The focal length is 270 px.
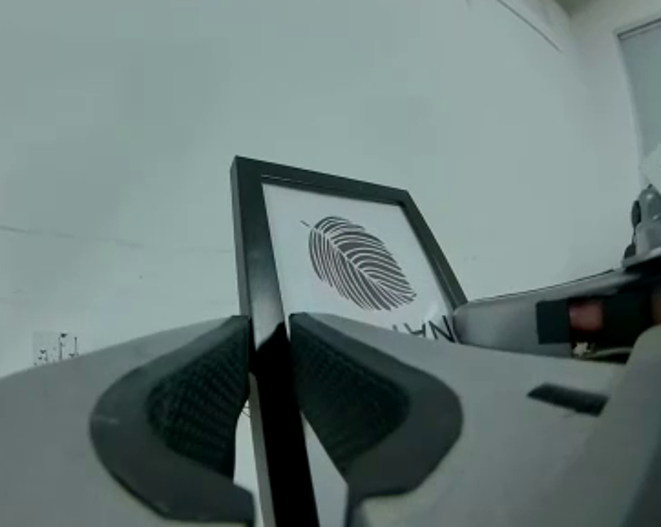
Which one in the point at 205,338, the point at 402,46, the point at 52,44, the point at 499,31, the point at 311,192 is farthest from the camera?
the point at 499,31

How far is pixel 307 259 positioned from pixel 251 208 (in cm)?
4.0

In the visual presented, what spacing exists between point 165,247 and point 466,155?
0.889m

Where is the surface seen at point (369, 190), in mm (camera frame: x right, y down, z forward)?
(29, -50, 194)

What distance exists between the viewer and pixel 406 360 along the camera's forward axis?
8.7 cm

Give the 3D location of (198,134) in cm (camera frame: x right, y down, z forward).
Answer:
(-26.4, -25.5, 46.8)

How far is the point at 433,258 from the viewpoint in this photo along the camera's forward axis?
0.628 feet

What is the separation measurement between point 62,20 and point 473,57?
127.9cm

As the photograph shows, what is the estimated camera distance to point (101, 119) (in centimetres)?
37.1

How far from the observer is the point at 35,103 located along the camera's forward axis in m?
0.291

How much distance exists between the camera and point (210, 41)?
1.406ft

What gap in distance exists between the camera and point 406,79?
26.63 inches

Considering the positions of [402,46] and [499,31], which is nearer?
[402,46]

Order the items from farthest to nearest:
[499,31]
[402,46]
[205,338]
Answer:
[499,31]
[402,46]
[205,338]

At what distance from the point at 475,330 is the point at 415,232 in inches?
3.06

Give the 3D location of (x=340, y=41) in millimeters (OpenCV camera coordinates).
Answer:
(55, -560, 567)

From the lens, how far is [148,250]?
1.560 ft

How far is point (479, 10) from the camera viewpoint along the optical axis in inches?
31.71

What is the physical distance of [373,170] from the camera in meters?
0.670

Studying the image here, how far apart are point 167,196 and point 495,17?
1.478 meters

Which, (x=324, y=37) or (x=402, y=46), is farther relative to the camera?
(x=402, y=46)

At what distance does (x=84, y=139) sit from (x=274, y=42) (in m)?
0.486
